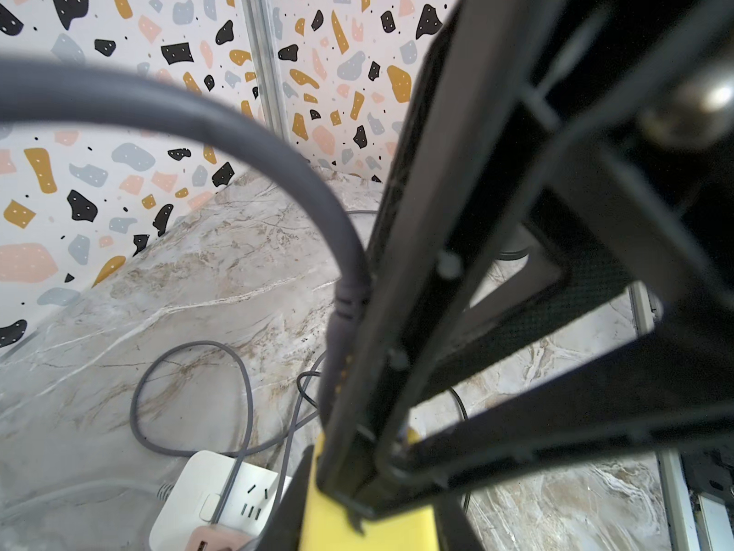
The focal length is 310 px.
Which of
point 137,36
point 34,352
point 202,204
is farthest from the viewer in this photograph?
point 202,204

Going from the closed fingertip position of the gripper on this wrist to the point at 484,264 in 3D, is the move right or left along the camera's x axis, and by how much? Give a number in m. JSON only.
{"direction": "right", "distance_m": 0.017}

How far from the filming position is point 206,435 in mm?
313

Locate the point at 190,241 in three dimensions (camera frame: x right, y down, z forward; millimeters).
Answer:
(-290, -52, 506)

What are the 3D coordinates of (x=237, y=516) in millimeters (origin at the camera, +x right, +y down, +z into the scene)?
(-107, 186, 247)

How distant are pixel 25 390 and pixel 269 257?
30.9cm

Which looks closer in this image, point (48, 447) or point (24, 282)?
point (48, 447)

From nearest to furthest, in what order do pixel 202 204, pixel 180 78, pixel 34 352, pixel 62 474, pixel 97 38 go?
pixel 62 474 < pixel 34 352 < pixel 97 38 < pixel 180 78 < pixel 202 204

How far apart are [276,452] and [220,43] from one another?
24.09 inches

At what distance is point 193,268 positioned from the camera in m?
0.466

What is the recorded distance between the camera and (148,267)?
465 millimetres

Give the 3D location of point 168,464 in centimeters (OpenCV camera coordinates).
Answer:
(-19.5, 17.3, 29.4)

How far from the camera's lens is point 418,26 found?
519 millimetres

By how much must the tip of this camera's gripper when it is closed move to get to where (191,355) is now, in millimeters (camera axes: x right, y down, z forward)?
(-214, 38, 279)

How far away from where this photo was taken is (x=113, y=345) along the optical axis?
37.8 centimetres

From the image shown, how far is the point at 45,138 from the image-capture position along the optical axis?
0.373 m

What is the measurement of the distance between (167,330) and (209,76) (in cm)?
41.6

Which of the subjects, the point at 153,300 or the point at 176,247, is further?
the point at 176,247

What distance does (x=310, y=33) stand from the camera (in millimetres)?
580

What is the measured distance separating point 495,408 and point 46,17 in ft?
1.838

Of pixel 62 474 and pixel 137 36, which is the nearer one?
pixel 62 474

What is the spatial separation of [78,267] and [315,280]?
1.108 feet

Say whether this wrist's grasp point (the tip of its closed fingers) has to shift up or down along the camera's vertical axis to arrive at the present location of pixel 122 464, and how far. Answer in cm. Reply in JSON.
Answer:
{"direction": "down", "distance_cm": 11.9}

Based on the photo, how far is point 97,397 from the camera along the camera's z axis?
0.335m

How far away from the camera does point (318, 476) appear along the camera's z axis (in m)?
0.066

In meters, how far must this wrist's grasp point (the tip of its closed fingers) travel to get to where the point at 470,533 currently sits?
0.041

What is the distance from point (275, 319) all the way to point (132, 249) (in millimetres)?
293
